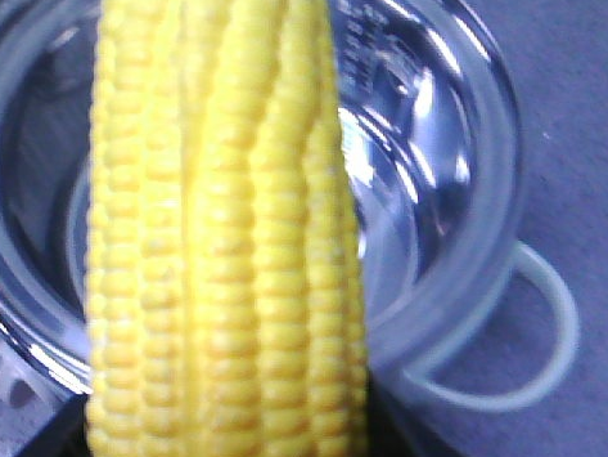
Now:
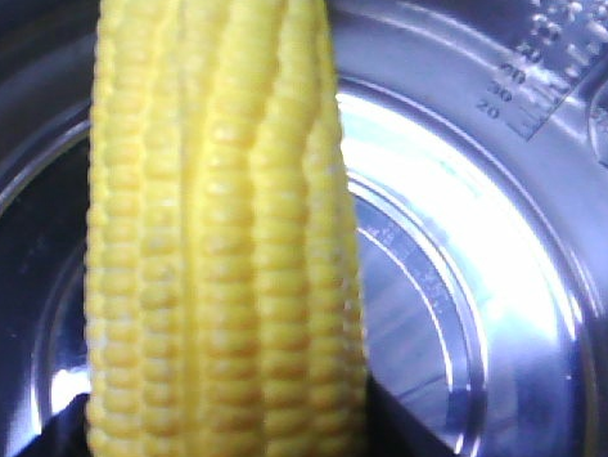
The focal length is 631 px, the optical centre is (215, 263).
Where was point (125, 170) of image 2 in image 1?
moved
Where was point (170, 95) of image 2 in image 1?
moved
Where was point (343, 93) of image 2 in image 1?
hidden
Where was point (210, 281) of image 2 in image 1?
moved
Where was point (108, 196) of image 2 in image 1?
moved
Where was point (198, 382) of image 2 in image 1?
moved
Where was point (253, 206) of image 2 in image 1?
moved
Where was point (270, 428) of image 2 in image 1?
moved
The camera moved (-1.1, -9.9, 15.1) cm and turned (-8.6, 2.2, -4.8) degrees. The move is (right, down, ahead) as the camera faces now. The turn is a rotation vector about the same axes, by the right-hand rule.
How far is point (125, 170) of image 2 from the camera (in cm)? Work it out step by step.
Same point in image 1: it moved, so can't triangulate
Depth by eye: about 9.4 cm
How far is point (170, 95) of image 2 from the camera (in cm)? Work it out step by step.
Same point in image 1: it moved, so can't triangulate
Depth by eye: about 9.3 cm
